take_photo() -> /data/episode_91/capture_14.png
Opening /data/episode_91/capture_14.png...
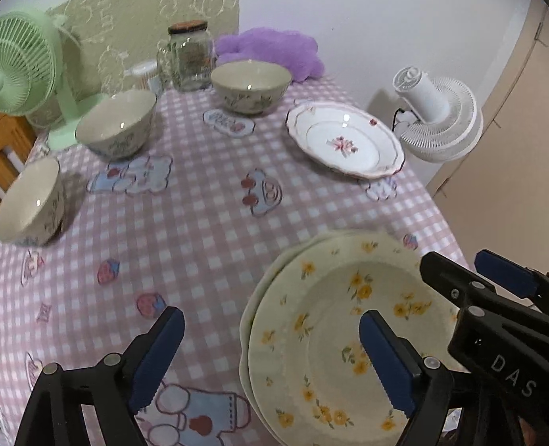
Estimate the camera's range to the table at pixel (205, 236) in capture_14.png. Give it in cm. 24.8 centimeters.
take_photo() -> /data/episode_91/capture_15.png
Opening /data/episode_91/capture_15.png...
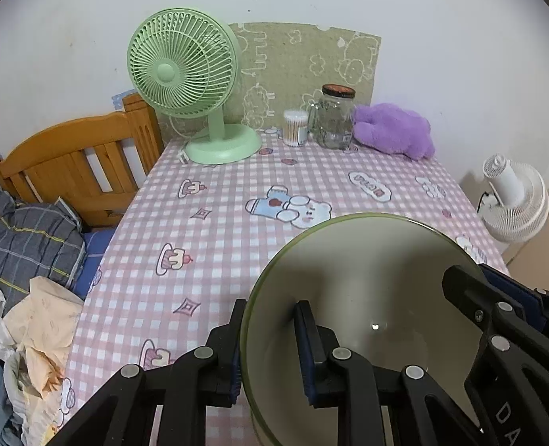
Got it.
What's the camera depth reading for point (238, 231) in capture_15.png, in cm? 35.1 centimeters.
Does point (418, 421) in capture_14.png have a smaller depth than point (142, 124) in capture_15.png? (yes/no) Yes.
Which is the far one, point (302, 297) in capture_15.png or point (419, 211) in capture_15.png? Point (419, 211) in capture_15.png.
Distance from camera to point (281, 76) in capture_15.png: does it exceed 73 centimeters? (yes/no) No.
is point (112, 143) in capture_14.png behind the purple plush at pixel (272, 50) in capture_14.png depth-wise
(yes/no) No.
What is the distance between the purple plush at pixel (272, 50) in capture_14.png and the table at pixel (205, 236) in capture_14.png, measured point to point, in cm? 39.3 centimeters.
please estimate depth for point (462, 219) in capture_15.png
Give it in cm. 38.4 centimeters.
